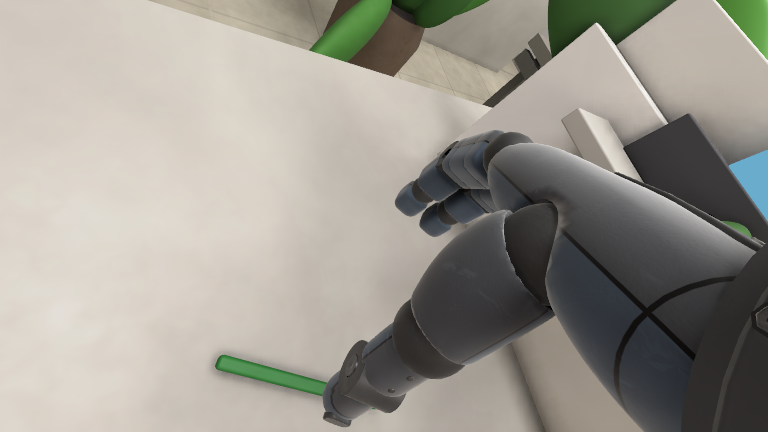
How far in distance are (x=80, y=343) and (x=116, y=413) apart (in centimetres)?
5.5

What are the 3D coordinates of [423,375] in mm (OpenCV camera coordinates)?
(11, 43, 86)

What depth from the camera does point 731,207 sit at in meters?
0.290

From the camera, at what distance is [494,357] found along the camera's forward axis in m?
0.446

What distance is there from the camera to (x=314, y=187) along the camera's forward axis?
396mm

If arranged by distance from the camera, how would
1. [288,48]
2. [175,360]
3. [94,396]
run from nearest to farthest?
[94,396]
[175,360]
[288,48]

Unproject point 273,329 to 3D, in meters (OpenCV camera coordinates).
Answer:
(-0.103, 0.106, 0.301)

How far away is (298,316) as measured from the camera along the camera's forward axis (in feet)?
1.046

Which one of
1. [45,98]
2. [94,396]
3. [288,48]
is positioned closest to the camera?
[94,396]

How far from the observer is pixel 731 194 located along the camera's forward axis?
0.952 feet

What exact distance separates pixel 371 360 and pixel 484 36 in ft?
11.134

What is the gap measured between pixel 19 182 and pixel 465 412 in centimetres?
47.4

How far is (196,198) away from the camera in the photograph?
312mm

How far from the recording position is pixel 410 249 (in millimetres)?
443

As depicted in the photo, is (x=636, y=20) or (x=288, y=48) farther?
(x=288, y=48)

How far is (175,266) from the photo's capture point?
10.94 inches

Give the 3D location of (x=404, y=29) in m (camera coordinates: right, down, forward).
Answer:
(0.109, -0.990, 1.708)

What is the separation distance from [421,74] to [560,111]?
2.281 metres

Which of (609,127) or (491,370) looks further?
(491,370)

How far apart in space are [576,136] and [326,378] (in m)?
0.344

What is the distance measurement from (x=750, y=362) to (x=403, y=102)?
60.1cm

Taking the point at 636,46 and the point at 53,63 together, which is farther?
the point at 636,46

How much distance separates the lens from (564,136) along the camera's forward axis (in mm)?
409
